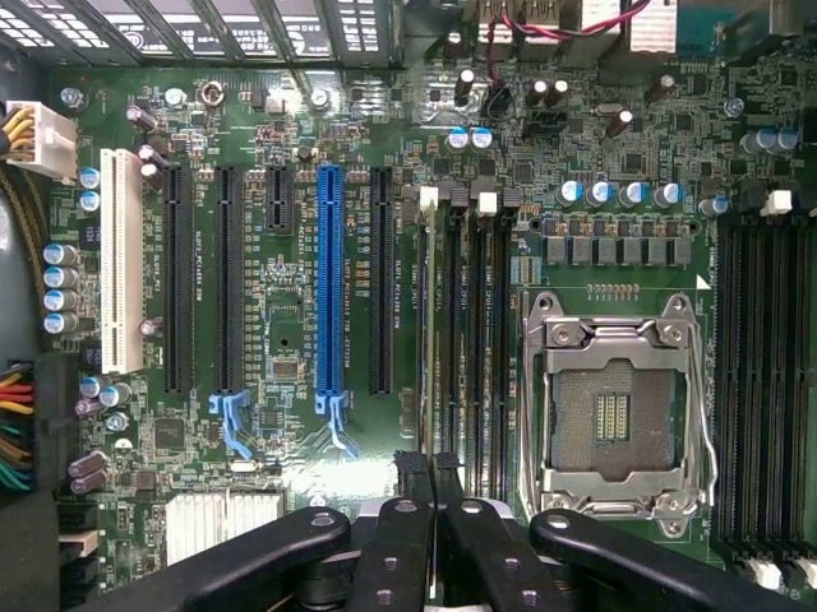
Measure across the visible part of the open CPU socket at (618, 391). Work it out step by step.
Real span ≈ 8.4 cm
Endpoints: (616, 518), (620, 317)
Span in the image = √((620 - 616)² + (518 - 317)²) = 201 px
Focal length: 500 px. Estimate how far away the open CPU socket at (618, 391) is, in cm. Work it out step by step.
Distance = focal length · real span / span in the image = 500 · 8.4 / 201 = 20.9 cm
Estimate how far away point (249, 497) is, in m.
0.204
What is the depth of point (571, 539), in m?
0.091
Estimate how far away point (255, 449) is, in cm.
20.9
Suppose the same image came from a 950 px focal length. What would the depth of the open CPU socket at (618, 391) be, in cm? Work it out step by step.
Distance = focal length · real span / span in the image = 950 · 8.4 / 201 = 39.7 cm
